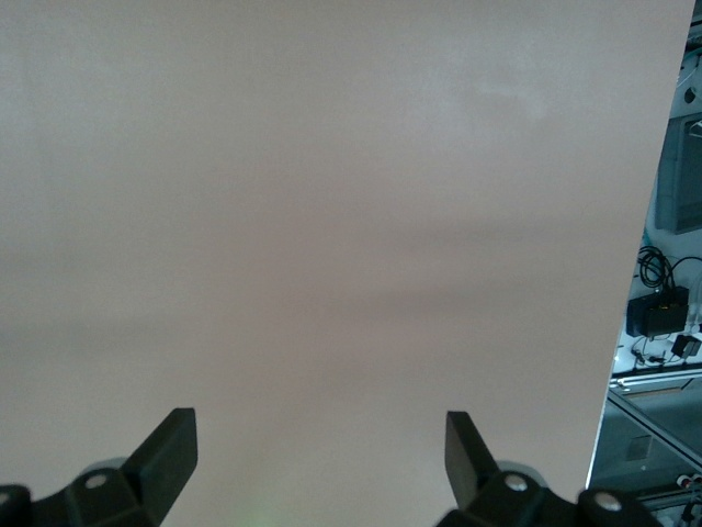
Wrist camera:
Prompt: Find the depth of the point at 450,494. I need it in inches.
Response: 26.4

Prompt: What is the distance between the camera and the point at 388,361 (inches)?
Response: 22.9

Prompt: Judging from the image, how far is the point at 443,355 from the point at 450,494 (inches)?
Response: 9.9

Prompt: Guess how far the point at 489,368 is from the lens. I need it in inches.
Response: 24.5

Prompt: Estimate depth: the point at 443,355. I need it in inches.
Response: 23.5

